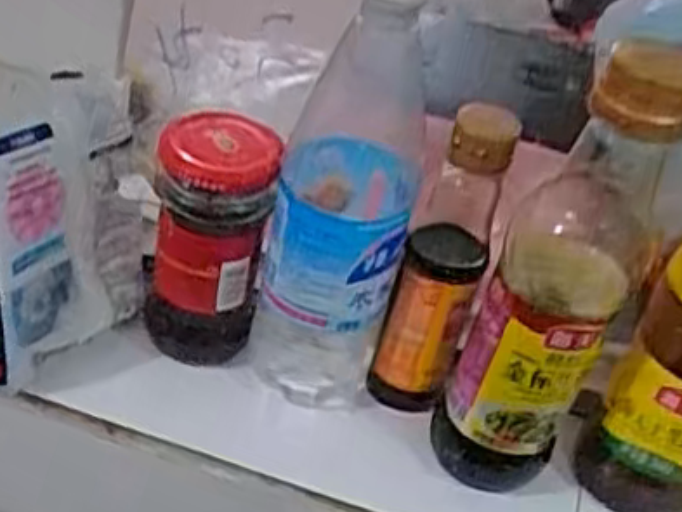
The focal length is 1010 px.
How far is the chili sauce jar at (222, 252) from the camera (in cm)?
55.9
